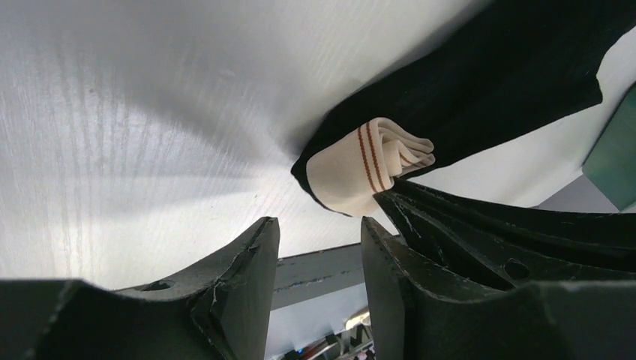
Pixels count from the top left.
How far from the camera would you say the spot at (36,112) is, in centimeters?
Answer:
roughly 9.6 cm
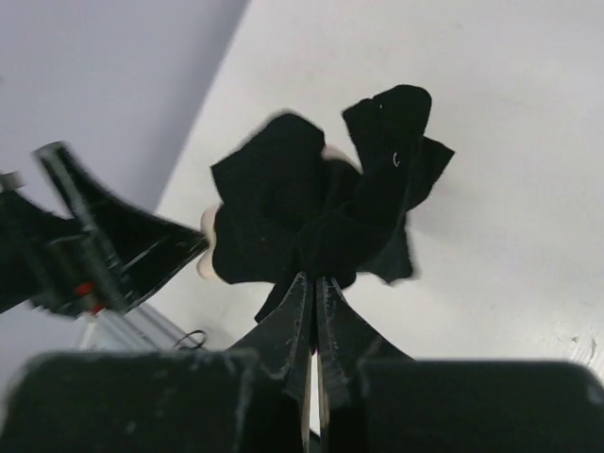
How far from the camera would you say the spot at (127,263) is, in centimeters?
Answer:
roughly 24.2 cm
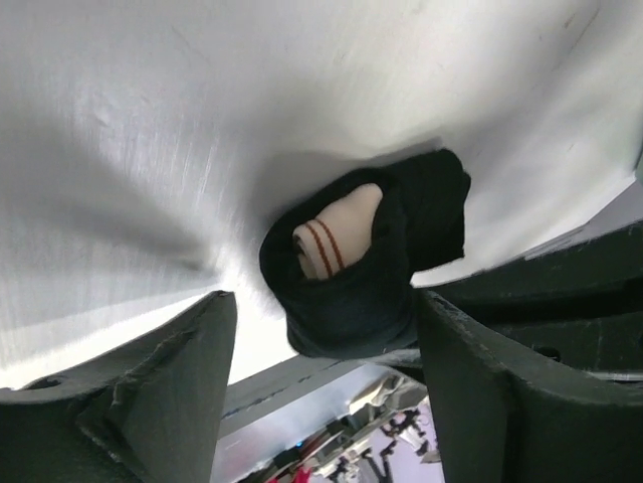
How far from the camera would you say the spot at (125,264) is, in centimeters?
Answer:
roughly 12.3 cm
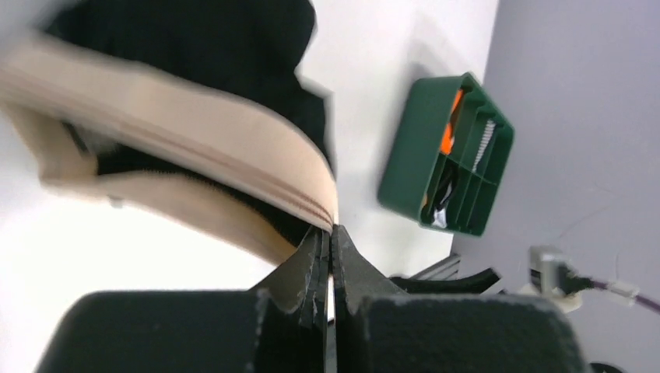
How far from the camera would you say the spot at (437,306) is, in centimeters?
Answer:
roughly 3.2 cm
